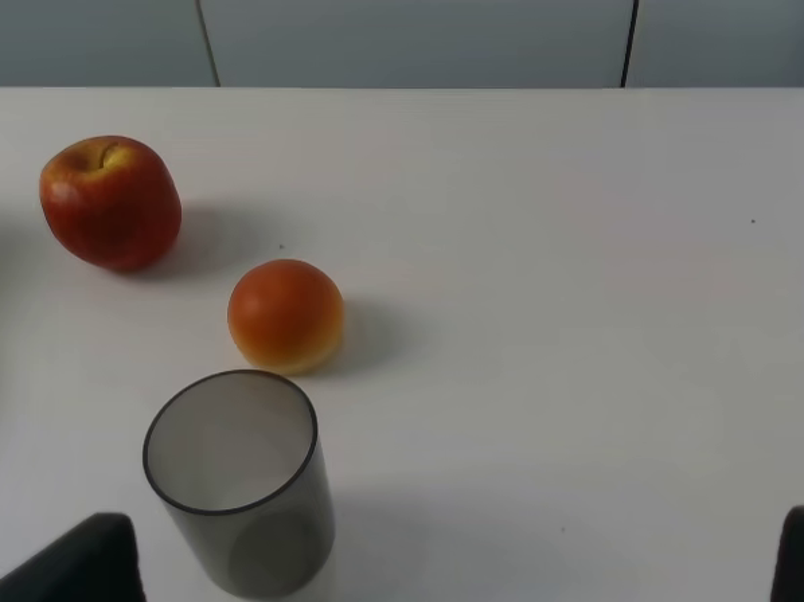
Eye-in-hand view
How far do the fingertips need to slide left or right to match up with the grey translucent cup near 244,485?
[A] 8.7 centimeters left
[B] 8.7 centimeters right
A

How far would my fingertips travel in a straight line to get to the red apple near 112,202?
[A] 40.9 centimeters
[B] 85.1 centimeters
A

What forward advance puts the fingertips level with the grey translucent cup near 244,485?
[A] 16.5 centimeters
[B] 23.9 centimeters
B

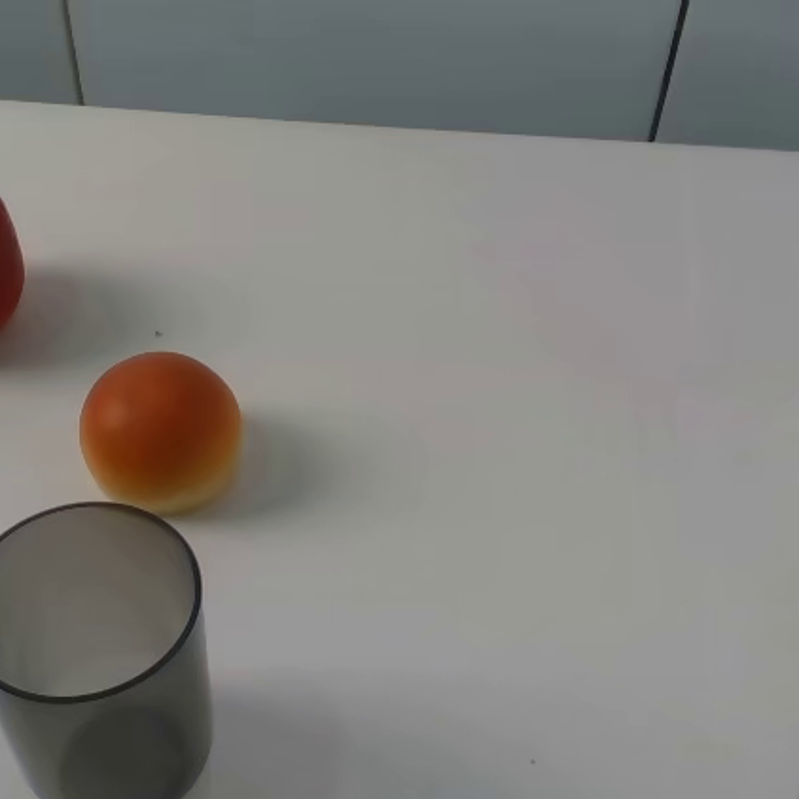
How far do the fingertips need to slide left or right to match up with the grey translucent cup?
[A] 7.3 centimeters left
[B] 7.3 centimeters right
A

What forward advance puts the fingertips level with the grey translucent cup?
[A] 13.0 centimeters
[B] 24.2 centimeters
B

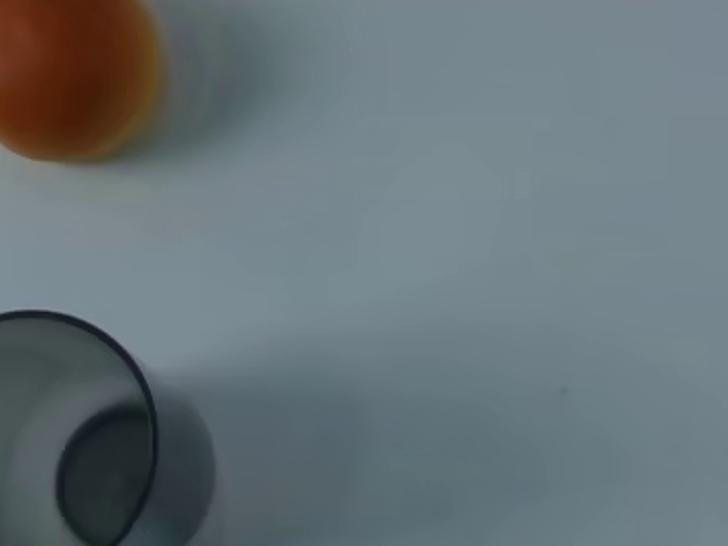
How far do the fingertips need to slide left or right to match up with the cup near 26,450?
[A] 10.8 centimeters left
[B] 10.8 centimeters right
A

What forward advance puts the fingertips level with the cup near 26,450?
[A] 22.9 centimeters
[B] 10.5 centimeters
A

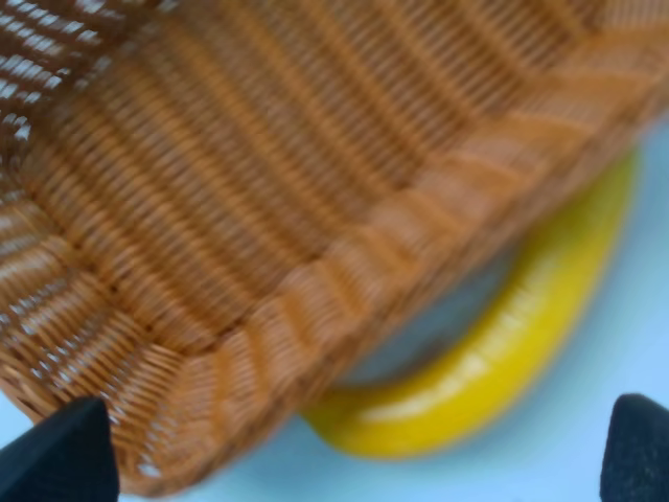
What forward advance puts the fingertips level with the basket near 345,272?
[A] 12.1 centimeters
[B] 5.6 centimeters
A

